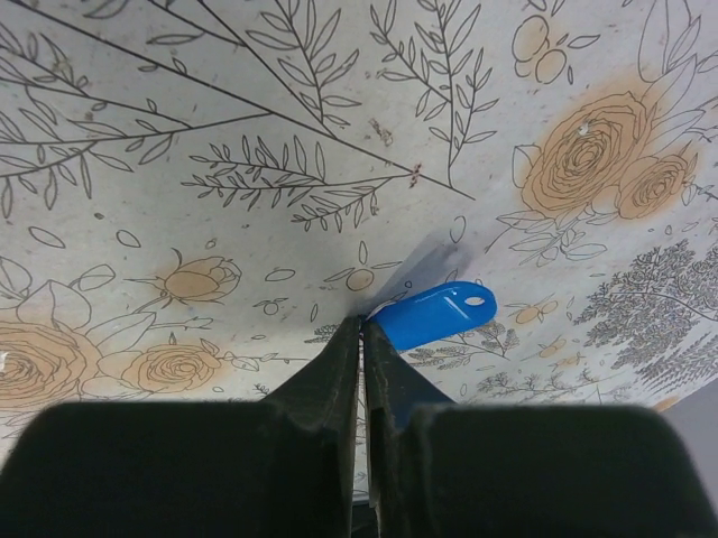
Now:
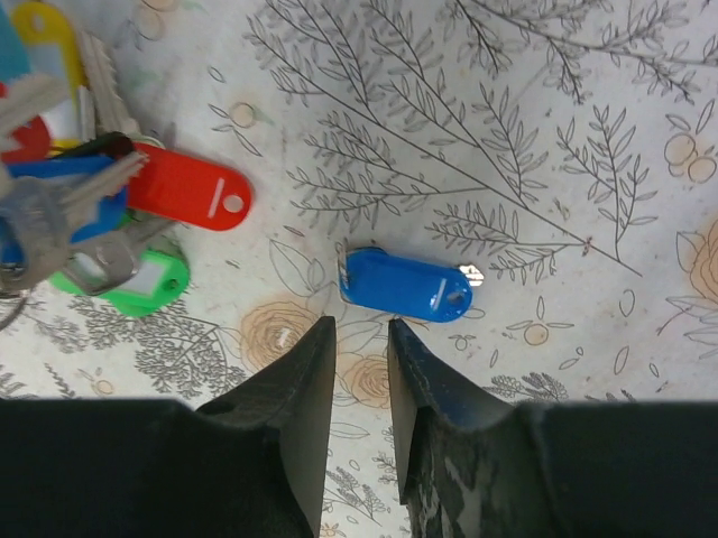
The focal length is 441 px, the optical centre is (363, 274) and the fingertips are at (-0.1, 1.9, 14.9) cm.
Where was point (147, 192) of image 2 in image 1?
out of view
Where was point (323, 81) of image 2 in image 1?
out of view
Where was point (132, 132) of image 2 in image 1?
out of view
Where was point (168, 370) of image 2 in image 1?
out of view
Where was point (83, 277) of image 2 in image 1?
out of view
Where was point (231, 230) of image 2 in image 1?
out of view
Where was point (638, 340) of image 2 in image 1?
[467, 261]
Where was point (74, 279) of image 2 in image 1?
out of view
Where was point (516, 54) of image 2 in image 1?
out of view
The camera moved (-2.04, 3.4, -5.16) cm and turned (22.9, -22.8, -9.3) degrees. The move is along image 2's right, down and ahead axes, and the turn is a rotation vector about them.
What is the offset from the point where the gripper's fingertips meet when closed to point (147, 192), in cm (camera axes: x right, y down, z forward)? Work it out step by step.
In image 1: out of view, so can't triangulate
Estimated depth ≈ 14.5 cm
Right of the camera = (x - centre x) × depth / focal length = (147 - 363) × 14.5 / 441 = -7.1 cm
Down from the camera = (y - centre y) × depth / focal length = (192 - 274) × 14.5 / 441 = -2.7 cm
Offset = (right, down, depth) - fingertips = (-7.1, -2.7, 14.5) - (-0.1, 1.9, 14.9) = (-7.0, -4.6, -0.4) cm
Would closing now pinch that exact spot? no
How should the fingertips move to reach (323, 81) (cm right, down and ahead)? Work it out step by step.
In image 1: out of view, so can't triangulate
Estimated depth ≈ 13.9 cm
Right of the camera = (x - centre x) × depth / focal length = (323 - 363) × 13.9 / 441 = -1.3 cm
Down from the camera = (y - centre y) × depth / focal length = (81 - 274) × 13.9 / 441 = -6.1 cm
Offset = (right, down, depth) - fingertips = (-1.3, -6.1, 13.9) - (-0.1, 1.9, 14.9) = (-1.2, -8.0, -1.0) cm
Would closing now pinch that exact spot? no
